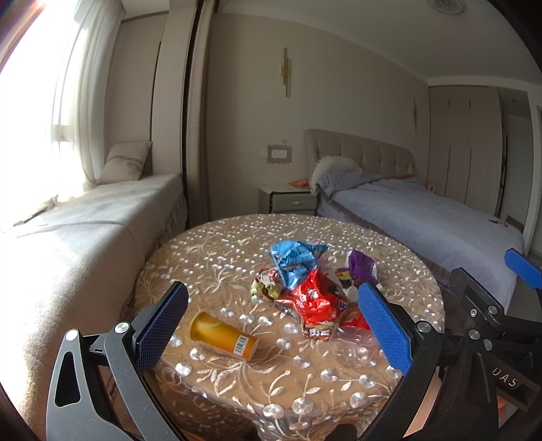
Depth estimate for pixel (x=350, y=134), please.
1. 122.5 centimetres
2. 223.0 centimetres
2.
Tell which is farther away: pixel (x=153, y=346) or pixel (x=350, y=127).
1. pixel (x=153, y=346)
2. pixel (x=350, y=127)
2.
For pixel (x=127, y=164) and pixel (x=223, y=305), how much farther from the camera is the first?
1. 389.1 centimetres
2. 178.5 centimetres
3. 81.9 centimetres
3.
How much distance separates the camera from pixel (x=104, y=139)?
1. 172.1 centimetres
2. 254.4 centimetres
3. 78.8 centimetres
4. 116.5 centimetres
4.
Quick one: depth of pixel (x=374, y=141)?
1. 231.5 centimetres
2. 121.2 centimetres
1.
